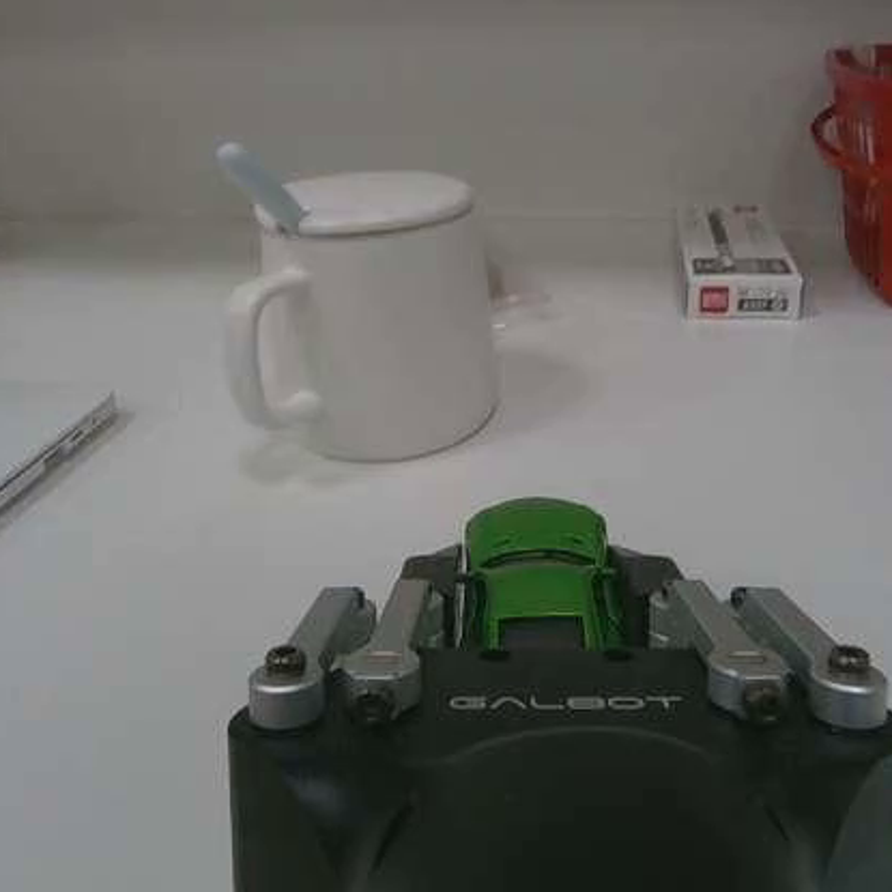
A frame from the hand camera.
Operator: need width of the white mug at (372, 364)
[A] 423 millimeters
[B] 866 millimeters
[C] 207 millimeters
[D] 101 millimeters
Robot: D
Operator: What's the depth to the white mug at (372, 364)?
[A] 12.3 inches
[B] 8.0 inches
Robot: A
